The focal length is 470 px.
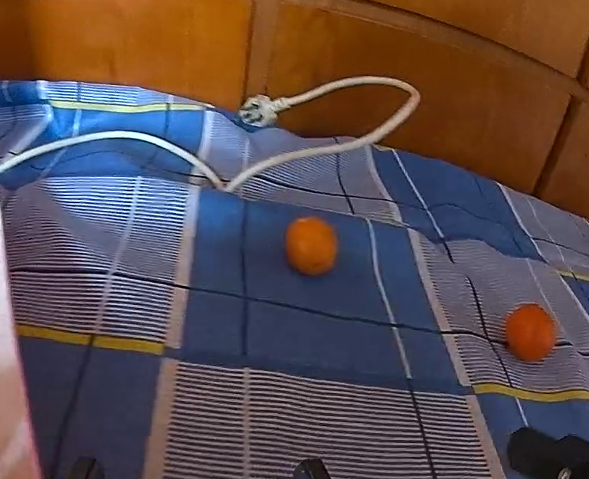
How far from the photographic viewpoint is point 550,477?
13.9 cm

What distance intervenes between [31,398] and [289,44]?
0.401 meters

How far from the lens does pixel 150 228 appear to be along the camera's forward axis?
0.986 feet

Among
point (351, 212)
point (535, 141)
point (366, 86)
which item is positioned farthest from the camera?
point (535, 141)

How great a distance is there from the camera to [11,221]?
0.275m

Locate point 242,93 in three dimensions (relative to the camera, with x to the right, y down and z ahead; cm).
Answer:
(-4.8, -15.2, 47.2)

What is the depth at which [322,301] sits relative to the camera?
28.6 cm

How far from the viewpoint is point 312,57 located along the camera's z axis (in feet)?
1.509

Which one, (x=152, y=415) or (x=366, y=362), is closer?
(x=152, y=415)

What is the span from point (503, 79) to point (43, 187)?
1.589ft

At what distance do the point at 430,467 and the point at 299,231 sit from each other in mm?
163

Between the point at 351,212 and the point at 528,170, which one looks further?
the point at 528,170

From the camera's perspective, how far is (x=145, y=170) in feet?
1.119

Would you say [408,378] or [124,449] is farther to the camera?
[408,378]

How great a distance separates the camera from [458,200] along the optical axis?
1.479 feet

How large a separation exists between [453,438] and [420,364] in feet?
0.171

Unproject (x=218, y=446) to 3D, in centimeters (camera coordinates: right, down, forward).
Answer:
(-3.1, 8.7, 18.4)

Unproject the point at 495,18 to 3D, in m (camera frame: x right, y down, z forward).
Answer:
(0.228, -0.250, 0.446)

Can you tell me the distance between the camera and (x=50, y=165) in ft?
1.127

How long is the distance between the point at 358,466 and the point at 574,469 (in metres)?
0.102

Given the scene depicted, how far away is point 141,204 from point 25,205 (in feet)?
0.272

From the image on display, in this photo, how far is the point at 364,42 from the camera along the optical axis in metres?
0.455

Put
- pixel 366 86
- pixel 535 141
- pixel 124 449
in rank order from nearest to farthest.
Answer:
pixel 124 449
pixel 366 86
pixel 535 141
